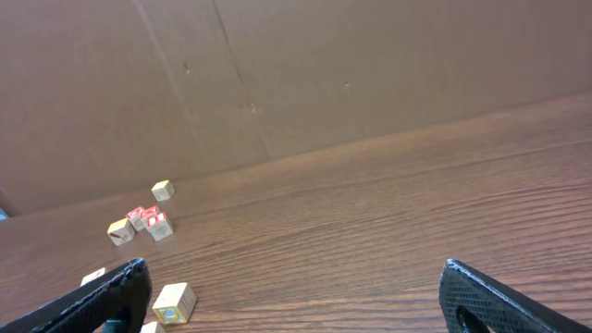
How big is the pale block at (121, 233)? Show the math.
True size ≈ 3.8 cm
Edges: (116, 222), (126, 242)
Size in pixels = sqrt((126 - 116)^2 + (242 - 222)^2) = 22 px
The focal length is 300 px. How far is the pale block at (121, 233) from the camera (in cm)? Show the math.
Depth = focal length * true size / size in pixels = 300 * 3.8 / 22 = 51.8 cm
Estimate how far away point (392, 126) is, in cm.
59.3
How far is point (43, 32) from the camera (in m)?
0.593
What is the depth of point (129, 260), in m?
0.465
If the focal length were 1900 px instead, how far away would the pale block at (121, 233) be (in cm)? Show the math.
Depth = focal length * true size / size in pixels = 1900 * 3.8 / 22 = 328.2 cm
